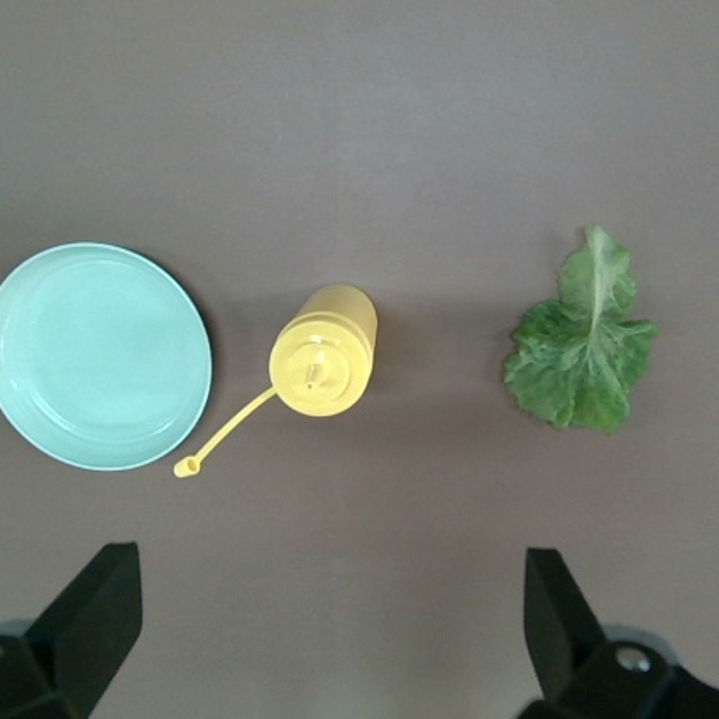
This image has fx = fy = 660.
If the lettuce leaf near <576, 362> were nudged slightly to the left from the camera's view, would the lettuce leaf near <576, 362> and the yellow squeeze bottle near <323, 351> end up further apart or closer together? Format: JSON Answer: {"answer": "closer together"}
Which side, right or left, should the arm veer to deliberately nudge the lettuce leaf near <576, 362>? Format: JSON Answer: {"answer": "right"}
